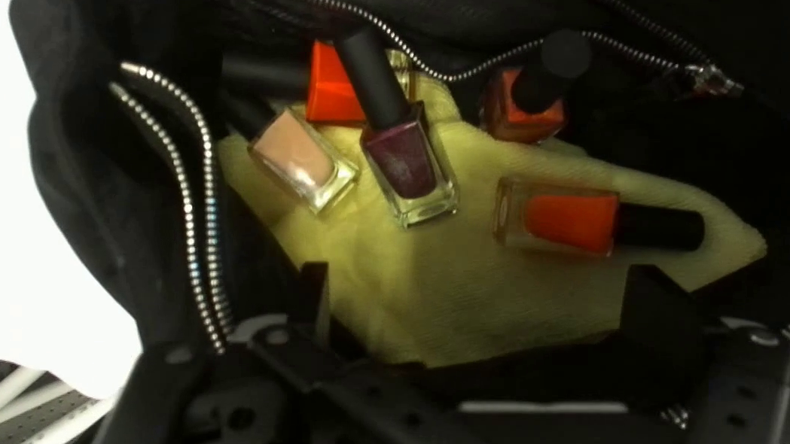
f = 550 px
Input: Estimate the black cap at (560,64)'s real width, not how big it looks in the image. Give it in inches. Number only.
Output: 0.7
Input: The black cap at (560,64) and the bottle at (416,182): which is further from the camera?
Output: bottle
